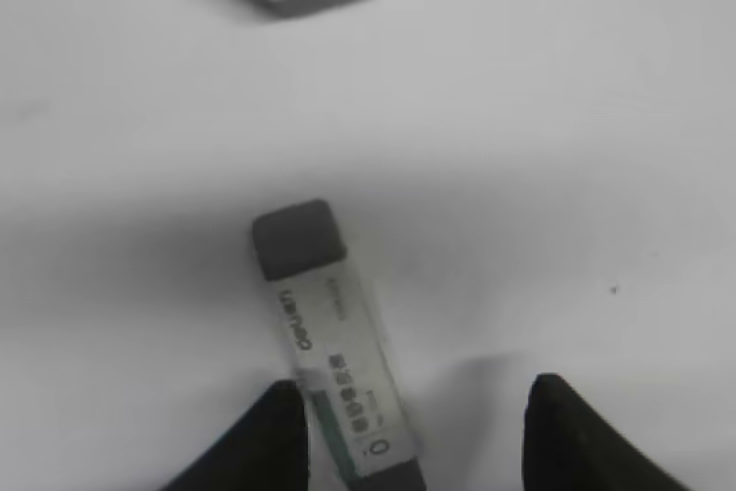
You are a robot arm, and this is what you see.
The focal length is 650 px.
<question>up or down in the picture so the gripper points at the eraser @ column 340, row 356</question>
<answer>up</answer>
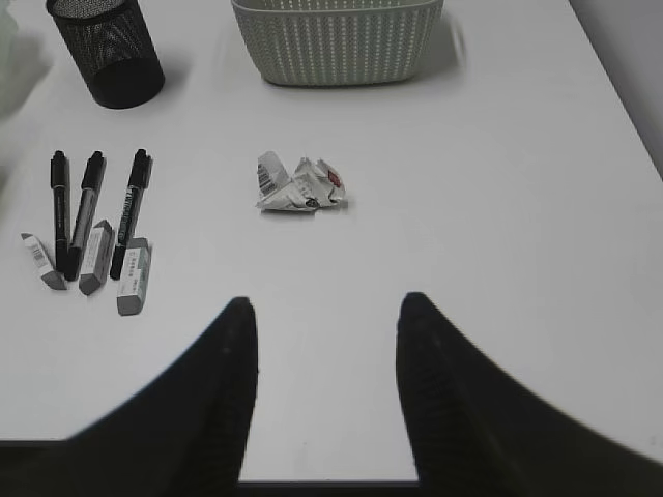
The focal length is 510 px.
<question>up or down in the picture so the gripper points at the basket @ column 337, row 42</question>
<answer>up</answer>
